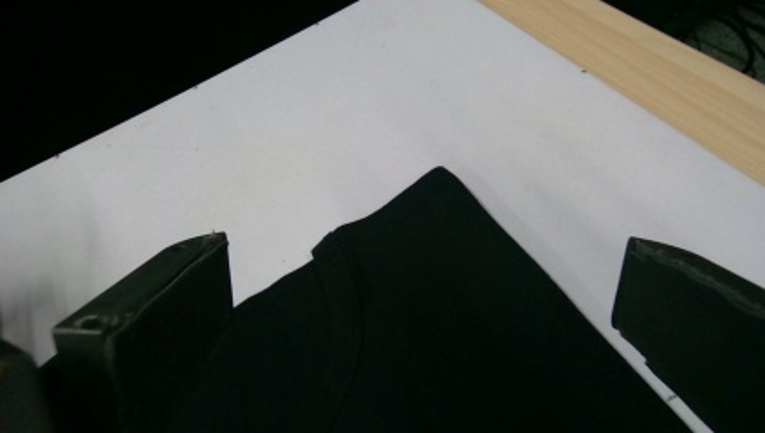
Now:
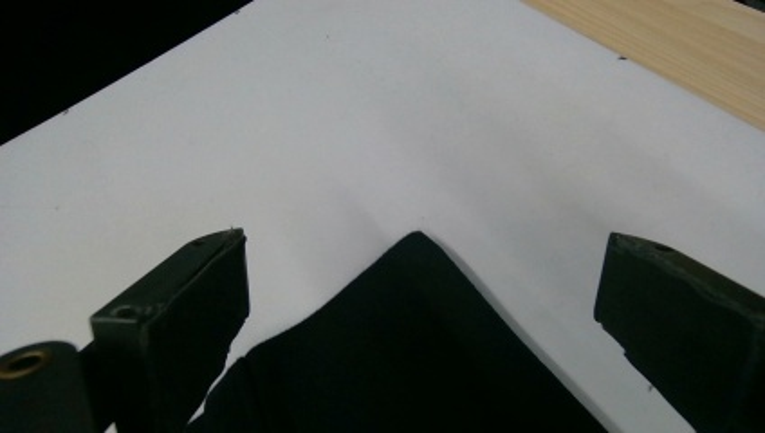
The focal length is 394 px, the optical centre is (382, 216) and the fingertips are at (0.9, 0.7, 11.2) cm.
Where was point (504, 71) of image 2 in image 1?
[505, 75]
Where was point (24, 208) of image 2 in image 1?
[173, 148]
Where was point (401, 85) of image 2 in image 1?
[434, 81]
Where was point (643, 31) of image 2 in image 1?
[606, 55]
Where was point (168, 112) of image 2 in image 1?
[270, 91]
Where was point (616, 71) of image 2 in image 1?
[578, 79]
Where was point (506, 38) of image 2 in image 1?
[508, 53]
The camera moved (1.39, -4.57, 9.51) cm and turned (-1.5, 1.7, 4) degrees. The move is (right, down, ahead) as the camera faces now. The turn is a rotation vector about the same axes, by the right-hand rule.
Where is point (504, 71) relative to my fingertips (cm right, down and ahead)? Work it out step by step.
Match in image 1: (505, 75)
Lens distortion: small
With the camera's turn undone = (505, 75) rotated by (1.5, -1.7, -4) degrees = (483, 57)
Disparity in x = 483 - 504 = -21 px
Pixels from centre = 483 - 382 = 101 px
Depth = (focal length · move right - pixels from centre · move ahead) / disparity = (394 · 1.39 - 101 · 9.51) / (-21) = (547.66 - 960.51) / (-21) = -412.85 / (-21) = 19.7 cm
Right of the camera = (x - centre x) · depth / focal length = (504 - 382) · 19.7 / 394 = 6.1 cm
Down from the camera = (y - centre y) · depth / focal length = (71 - 216) · 19.7 / 394 = -7.2 cm
From the fingertips = (right, down, depth) - fingertips = (6.1, -7.2, 19.7) - (0.9, 0.7, 11.2) = (5.2, -7.9, 8.5) cm
If I closed now, would that point be between the fingertips? no
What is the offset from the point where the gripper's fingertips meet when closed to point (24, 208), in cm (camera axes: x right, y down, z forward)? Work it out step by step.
Match in image 1: (173, 148)
Lens distortion: small
With the camera's turn undone = (173, 148) rotated by (1.5, -1.7, -4) degrees = (152, 152)
Disparity in x = 152 - 24 = 128 px
Pixels from centre = 152 - 382 = -230 px
Depth = (focal length · move right - pixels from centre · move ahead) / disparity = (394 · 1.39 - (-230) · 9.51) / 128 = (547.66 - (-2187.3)) / 128 = 2734.96 / 128 = 21.4 cm
Right of the camera ≈ -19.7 cm
Down from the camera ≈ -0.4 cm
From the fingertips = (right, down, depth) - fingertips = (-19.7, -0.4, 21.4) - (0.9, 0.7, 11.2) = (-20.6, -1.1, 10.2) cm
If I closed now, would that point be between the fingertips? no
